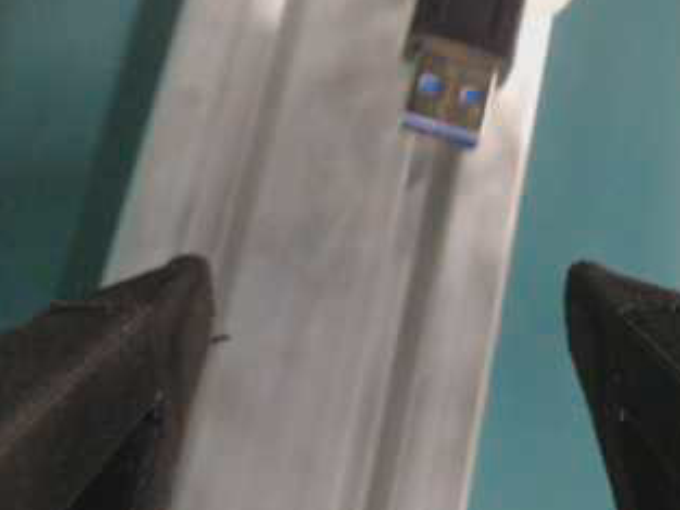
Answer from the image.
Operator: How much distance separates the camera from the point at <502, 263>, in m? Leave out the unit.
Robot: 0.221
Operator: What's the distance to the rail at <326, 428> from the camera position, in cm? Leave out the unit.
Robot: 21.1
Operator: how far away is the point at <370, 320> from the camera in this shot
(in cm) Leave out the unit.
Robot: 21.8
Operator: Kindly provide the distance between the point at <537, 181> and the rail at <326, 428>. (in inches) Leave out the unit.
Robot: 2.6
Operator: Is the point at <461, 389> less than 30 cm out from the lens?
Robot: Yep
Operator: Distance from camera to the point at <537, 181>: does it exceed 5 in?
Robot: Yep
